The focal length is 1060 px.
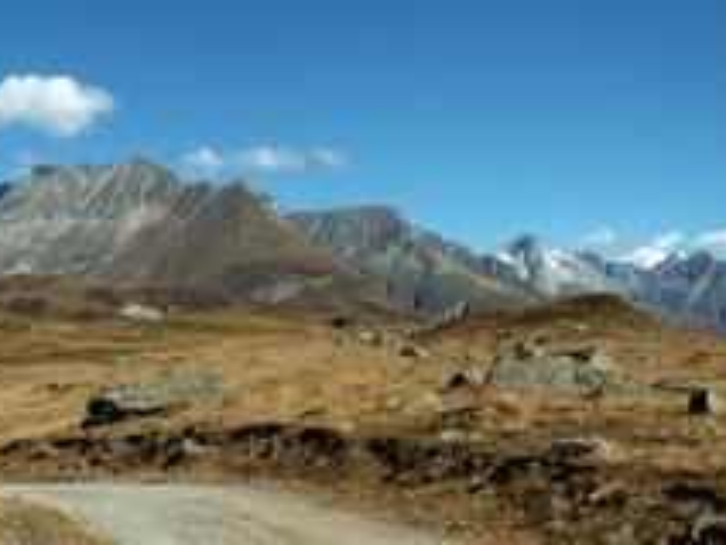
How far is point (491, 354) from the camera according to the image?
246ft

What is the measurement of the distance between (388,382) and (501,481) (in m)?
23.1

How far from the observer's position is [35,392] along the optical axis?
77112mm

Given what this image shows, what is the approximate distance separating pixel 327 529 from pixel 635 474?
23.7 ft

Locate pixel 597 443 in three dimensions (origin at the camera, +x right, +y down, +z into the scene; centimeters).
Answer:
(586, 434, 2726)

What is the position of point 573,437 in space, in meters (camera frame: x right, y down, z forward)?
(5.76, 4.56, 29.81)

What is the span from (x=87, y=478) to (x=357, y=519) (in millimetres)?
15525

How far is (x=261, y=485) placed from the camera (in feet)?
105

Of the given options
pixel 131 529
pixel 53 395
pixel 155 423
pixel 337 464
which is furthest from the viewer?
pixel 53 395

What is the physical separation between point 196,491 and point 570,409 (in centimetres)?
1237

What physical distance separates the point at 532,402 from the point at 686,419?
20.3ft

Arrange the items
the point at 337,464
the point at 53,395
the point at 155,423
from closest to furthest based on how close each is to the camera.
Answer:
the point at 337,464
the point at 155,423
the point at 53,395

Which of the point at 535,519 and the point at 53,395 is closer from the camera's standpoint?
the point at 535,519

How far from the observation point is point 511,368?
43.6 m

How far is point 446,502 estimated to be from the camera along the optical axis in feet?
88.3

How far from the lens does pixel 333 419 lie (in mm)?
36754

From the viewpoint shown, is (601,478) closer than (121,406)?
Yes

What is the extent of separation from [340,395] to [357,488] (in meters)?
15.0

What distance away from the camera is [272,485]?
3184 cm

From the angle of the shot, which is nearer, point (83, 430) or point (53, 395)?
point (83, 430)

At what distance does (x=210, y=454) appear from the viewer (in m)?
36.7

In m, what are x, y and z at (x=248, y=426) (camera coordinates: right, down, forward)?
(-4.23, 5.62, 38.22)

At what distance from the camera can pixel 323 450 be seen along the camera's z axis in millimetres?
33536
